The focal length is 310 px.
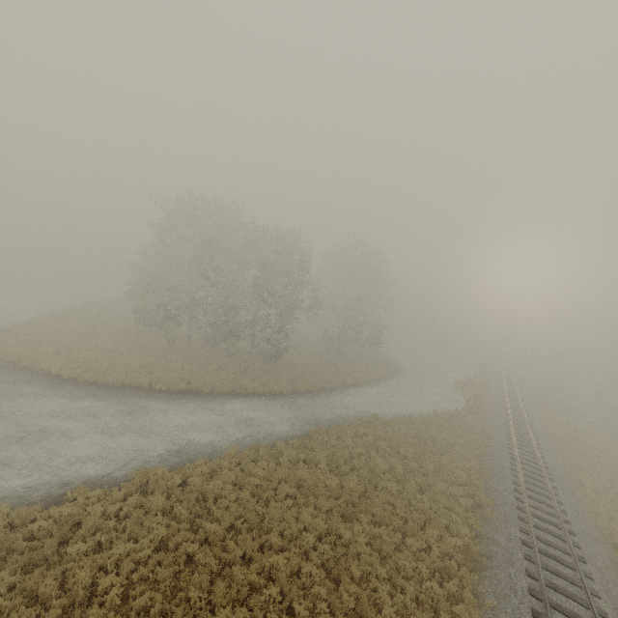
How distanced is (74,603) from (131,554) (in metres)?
1.66

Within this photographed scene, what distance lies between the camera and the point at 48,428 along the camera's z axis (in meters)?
16.1

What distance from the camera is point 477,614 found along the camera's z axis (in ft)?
33.8

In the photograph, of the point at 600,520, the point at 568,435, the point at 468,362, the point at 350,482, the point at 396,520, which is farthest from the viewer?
the point at 468,362

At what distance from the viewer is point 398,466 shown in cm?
1833

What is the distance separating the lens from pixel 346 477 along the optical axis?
16.3 m

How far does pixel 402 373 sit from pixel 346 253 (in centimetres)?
1912

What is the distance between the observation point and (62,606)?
8.38 m

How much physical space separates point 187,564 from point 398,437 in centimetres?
1638

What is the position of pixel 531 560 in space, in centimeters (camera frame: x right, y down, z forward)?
(934, 1056, 1297)

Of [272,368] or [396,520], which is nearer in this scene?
[396,520]

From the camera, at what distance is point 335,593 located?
34.2 ft

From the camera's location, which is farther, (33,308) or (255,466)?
(33,308)

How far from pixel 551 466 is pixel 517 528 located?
11138 millimetres

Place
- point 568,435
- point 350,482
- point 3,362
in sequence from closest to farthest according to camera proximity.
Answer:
point 350,482 → point 3,362 → point 568,435

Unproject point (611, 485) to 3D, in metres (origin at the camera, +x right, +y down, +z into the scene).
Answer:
(21.64, 12.60, 22.09)

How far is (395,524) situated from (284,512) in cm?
512

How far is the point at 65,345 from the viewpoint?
25609mm

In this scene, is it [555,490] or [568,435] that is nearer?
[555,490]

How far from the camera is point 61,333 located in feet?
94.6

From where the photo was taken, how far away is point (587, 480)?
72.7ft
